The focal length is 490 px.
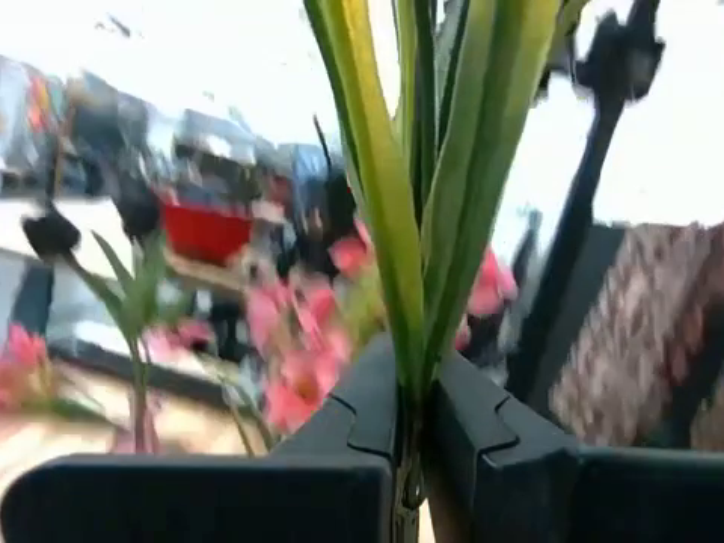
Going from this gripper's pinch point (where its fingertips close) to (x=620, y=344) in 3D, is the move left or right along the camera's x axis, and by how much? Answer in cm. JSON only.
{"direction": "right", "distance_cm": 169.9}

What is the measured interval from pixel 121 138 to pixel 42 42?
995 millimetres

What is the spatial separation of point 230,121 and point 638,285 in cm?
372.5

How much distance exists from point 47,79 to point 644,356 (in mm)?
5265

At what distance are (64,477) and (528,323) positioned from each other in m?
0.791

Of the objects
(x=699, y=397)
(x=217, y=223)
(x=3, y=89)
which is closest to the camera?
(x=217, y=223)

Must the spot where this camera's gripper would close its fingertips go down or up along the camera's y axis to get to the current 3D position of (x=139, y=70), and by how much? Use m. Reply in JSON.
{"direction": "up", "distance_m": 1.870}

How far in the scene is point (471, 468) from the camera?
0.062 metres

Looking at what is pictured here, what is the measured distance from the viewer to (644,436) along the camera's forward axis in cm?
278.4

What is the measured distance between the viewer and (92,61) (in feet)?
14.426

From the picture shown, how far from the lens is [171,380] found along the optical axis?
0.805 metres

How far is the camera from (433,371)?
0.277 feet

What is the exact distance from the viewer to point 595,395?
3276mm

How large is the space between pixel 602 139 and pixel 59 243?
0.702 meters

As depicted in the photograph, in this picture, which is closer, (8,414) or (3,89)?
(8,414)

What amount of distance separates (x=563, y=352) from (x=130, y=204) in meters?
3.770

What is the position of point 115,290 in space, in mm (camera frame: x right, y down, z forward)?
(-220, 17, 434)

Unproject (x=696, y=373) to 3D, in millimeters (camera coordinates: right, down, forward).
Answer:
(1770, 540, 2555)

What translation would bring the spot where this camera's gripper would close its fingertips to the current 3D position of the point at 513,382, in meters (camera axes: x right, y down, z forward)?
(0.233, 0.158, 0.671)

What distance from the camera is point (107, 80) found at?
4413 millimetres

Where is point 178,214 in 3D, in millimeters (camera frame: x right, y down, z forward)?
(-757, -234, 2016)

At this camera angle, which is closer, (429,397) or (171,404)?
(429,397)

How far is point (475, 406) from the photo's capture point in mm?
71

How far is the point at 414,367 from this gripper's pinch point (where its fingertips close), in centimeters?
2.4

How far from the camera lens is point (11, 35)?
4198mm

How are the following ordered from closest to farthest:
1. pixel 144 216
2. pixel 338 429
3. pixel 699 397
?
pixel 338 429, pixel 144 216, pixel 699 397
